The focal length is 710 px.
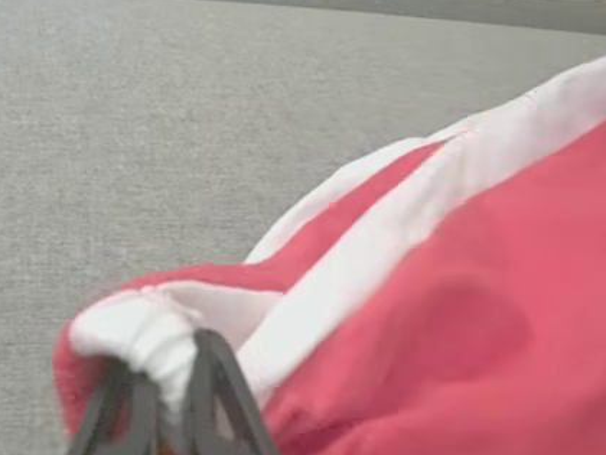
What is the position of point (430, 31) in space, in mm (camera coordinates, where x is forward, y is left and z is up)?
(411, -66, 105)

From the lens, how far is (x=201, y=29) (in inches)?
13.80

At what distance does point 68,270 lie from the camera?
0.665ft

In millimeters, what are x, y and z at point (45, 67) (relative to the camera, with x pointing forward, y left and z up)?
(288, 107, 68)

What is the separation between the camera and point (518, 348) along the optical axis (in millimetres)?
163

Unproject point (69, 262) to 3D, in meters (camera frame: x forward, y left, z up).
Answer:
(0.206, 0.070, -0.010)

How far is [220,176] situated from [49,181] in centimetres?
6.1

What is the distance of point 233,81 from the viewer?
0.312 meters

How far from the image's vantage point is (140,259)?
21.4 cm

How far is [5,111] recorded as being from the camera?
256mm

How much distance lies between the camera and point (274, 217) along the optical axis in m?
0.244

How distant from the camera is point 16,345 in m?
0.179

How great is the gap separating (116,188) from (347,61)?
0.157m

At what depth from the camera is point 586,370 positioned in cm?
16.0

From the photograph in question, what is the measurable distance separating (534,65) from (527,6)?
279mm

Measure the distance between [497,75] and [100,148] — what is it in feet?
0.698

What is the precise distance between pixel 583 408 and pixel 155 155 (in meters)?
0.164
